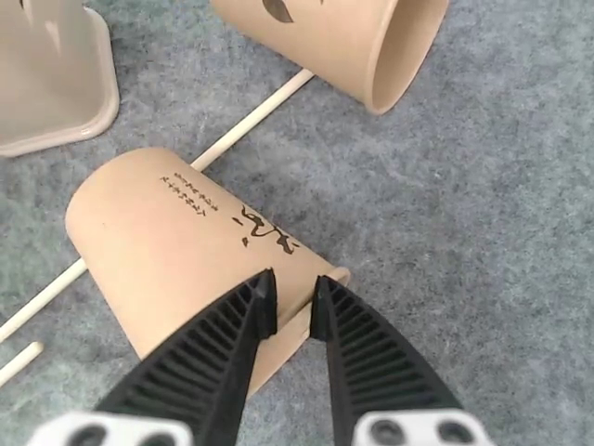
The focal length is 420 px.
How far does the spot at [518, 64] lie from the point of view of this shot in millimeters?

179

What distance separates the spot at [543, 135] from the camera in millimeters?

173

How much distance separates the camera from the spot at [210, 56] in millimeters?

194

Distance from the spot at [210, 56] to the spot at [518, 64] in millimeters?

134

